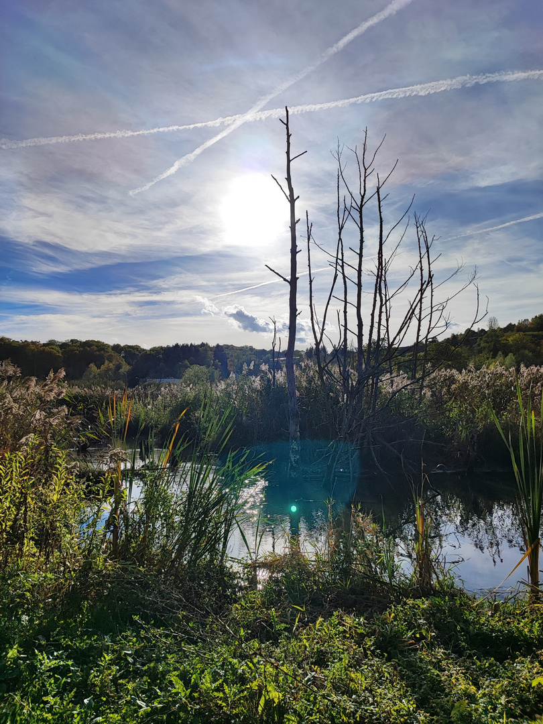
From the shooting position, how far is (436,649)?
2549mm

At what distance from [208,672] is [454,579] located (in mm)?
2397

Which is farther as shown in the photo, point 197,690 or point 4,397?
point 4,397

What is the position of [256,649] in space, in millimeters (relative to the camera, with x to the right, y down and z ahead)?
(-79, 1496, 2445)

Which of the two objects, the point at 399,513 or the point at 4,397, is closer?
the point at 4,397

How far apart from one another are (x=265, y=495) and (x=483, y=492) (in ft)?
11.2

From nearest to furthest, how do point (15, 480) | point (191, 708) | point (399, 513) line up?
point (191, 708) → point (15, 480) → point (399, 513)

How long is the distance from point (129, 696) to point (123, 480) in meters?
2.04

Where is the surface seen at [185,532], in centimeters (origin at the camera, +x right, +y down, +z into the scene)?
(-68, 134, 369)

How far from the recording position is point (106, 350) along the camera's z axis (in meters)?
33.6

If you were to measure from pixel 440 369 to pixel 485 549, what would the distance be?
283 inches

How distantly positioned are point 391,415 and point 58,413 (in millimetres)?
6216

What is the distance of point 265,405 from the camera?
10.6 meters

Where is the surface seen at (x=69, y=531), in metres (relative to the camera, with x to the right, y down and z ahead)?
(-1.49, 1.25, 3.46)

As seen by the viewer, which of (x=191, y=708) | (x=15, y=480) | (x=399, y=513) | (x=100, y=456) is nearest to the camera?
(x=191, y=708)

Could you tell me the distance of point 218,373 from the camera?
695 inches

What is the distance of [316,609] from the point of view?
3350mm

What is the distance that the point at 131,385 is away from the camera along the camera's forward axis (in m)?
23.3

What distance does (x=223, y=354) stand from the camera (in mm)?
34812

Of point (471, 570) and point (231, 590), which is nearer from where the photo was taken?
point (231, 590)

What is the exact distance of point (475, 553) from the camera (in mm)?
4996

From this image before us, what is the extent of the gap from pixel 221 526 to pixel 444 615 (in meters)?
1.79

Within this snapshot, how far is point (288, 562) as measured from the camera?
3.93 m
